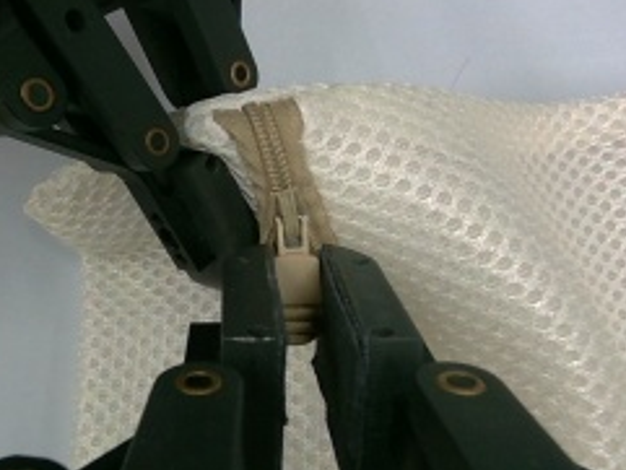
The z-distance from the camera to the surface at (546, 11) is 19.4 cm.
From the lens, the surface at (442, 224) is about 9.9 cm away.
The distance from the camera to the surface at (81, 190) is 12.9 cm.
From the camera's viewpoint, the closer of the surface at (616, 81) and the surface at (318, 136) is the surface at (318, 136).
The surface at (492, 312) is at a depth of 10.4 cm.
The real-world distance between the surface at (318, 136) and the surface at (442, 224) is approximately 2.6 cm.
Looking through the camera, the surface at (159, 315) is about 14.2 cm away.
